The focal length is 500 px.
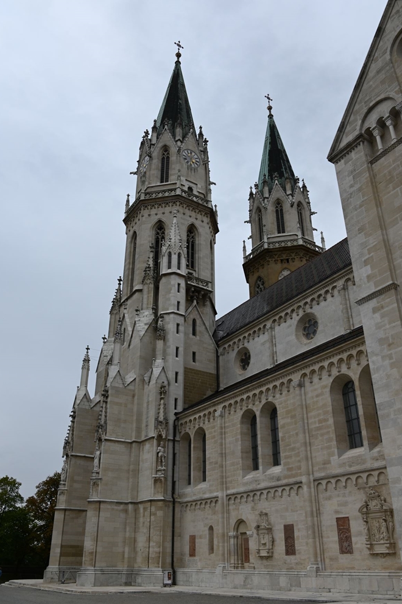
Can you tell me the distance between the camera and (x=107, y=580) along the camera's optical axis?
2400 centimetres

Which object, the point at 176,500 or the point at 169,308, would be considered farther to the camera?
the point at 169,308

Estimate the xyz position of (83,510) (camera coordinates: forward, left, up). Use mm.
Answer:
(29581, 6926, -12318)

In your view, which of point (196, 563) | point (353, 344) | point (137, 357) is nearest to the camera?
point (353, 344)

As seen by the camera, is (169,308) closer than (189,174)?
Yes

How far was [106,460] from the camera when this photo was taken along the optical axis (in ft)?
87.1

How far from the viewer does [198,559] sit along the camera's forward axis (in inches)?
916

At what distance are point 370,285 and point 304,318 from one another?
37.3 feet

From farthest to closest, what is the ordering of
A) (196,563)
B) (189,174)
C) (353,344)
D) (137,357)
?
(189,174) → (137,357) → (196,563) → (353,344)

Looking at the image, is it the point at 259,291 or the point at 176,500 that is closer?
the point at 176,500

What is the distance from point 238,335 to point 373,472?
14986 millimetres

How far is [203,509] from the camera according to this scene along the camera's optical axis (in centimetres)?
2384

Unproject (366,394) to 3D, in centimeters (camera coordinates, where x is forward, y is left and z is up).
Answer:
(1740, -576, -320)

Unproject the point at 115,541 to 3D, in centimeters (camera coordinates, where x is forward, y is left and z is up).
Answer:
(2515, 430, -1203)

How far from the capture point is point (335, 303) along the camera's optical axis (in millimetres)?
23806

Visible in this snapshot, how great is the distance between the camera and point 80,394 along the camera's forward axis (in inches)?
1324

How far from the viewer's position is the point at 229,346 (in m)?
31.1

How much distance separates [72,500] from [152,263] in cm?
1551

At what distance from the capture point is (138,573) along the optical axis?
24.4 metres

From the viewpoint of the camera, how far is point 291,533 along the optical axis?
1844 cm

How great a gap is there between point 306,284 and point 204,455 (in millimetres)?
10636

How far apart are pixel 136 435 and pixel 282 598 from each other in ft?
46.6

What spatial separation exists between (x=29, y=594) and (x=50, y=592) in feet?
4.41
